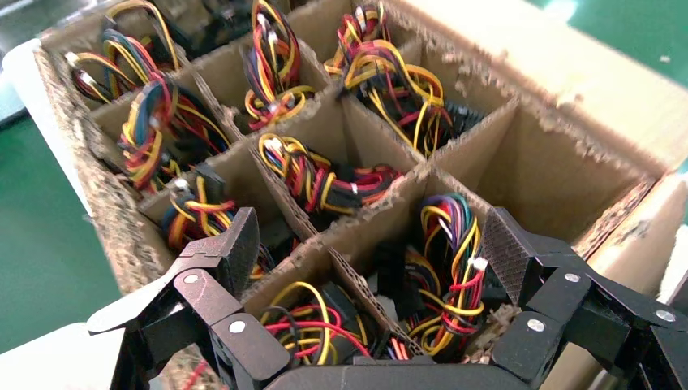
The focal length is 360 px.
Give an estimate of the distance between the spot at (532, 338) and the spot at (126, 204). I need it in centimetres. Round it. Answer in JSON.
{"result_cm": 22}
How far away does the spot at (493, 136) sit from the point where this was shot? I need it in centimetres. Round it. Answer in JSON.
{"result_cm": 24}
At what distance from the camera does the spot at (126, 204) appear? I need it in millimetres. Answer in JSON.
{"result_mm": 210}
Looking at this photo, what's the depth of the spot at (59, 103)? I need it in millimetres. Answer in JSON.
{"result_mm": 248}
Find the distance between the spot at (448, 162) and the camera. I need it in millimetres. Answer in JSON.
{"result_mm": 224}
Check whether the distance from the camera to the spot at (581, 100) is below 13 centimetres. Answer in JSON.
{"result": false}
